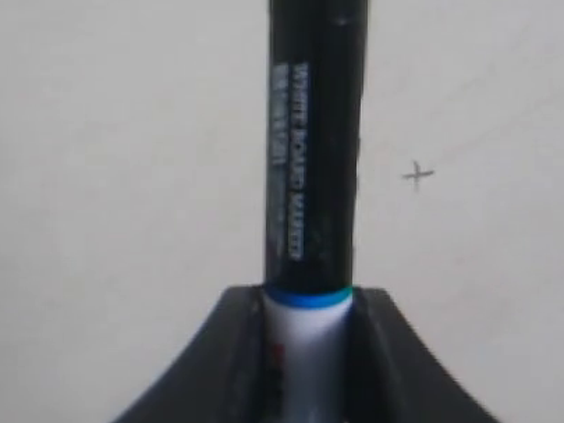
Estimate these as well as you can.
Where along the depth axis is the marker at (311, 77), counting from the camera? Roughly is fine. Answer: 9 cm
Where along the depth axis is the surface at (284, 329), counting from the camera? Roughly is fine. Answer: 10 cm
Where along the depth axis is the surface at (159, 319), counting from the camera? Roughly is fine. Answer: 23 cm
